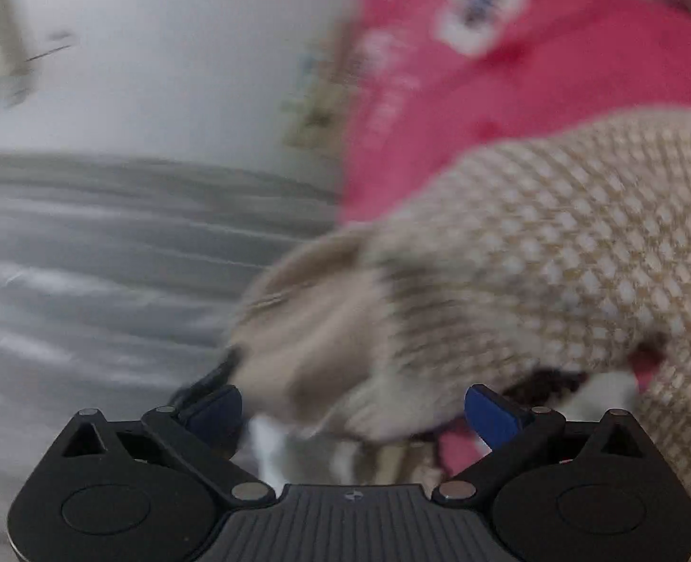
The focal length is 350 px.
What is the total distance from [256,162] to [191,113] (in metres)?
0.420

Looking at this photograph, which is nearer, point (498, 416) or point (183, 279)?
point (498, 416)

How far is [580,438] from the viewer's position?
7.0 centimetres

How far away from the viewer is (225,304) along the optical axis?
141.3cm

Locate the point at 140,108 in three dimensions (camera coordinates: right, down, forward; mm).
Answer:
(-997, -852, 1349)

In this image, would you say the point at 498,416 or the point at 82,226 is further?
the point at 82,226

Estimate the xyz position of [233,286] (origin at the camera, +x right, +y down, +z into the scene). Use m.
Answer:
(-0.475, 0.019, 1.436)

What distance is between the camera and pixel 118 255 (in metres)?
1.258

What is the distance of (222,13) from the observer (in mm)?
1134

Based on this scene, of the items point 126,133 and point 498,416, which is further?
point 126,133

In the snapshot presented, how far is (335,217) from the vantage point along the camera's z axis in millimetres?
1662

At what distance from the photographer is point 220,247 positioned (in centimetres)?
144.0

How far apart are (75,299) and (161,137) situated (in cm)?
84.7

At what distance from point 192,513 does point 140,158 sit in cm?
175.1

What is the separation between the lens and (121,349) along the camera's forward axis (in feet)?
3.935

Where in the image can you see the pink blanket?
(524,82)

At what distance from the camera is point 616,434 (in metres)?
0.065

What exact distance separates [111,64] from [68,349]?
4.323 feet
